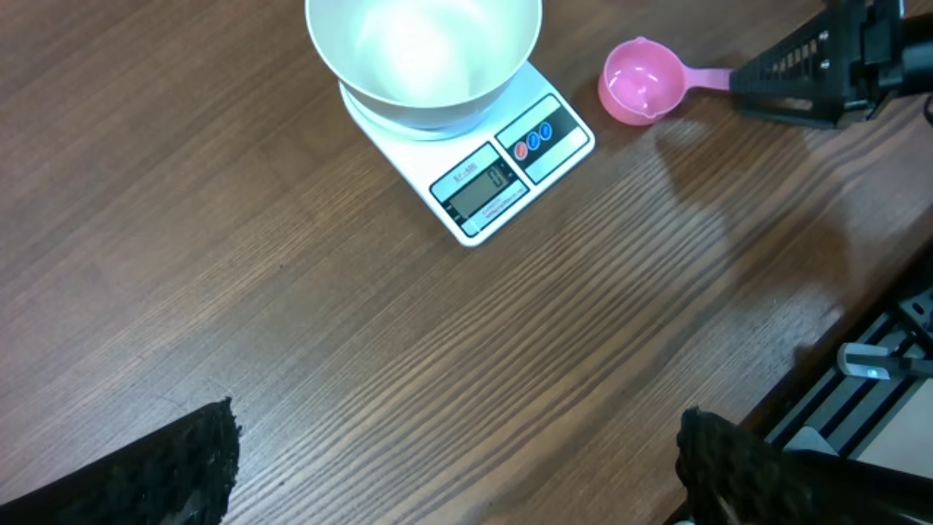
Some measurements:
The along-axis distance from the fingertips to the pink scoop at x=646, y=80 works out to 38 cm.
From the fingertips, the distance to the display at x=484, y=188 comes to 31 cm.
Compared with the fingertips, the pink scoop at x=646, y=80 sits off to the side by 16 cm to the right.
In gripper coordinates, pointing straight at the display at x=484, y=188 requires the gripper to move down.
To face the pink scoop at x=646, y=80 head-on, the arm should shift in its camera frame up.
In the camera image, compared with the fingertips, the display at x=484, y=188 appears higher.
